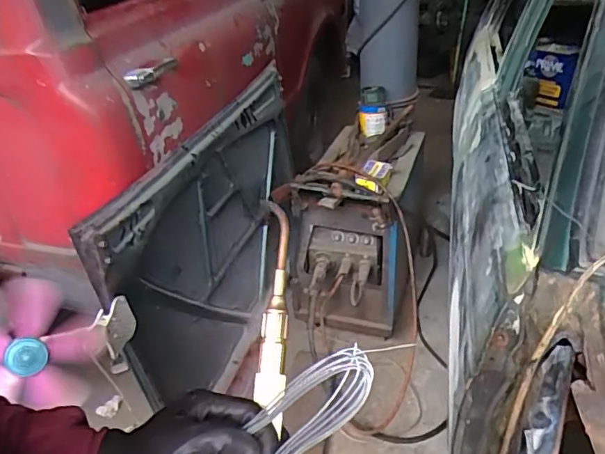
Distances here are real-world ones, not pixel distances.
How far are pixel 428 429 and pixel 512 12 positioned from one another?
166.5 cm

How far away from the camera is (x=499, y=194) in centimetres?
86.4

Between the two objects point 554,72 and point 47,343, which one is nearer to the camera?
point 47,343

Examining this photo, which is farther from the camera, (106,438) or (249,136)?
(249,136)

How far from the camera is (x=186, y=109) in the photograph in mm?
1447

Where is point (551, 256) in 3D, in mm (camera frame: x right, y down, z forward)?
(306, 36, 637)

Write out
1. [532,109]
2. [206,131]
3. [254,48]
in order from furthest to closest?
[532,109], [254,48], [206,131]

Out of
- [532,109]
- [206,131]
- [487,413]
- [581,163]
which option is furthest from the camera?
[532,109]

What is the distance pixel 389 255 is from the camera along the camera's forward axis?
1.668 m

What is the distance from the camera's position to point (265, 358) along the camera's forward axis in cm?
48.2

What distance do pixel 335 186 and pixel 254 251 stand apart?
51.2 cm

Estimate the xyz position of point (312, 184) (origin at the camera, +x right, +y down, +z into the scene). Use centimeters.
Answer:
(3.1, -13.0, 157.7)

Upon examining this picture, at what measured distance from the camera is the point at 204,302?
1.631 metres

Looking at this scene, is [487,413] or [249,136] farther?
[249,136]

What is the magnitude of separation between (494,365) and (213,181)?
1.130 m

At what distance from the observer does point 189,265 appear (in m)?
1.566

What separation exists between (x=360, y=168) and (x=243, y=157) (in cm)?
41.6

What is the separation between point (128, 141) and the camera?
1261mm

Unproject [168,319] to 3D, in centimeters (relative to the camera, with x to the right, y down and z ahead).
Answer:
(-37.4, 25.7, 144.6)

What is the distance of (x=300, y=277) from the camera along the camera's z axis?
187.2cm

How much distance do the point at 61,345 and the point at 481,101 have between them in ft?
3.888

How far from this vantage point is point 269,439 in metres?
0.438

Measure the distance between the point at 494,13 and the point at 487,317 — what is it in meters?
1.887
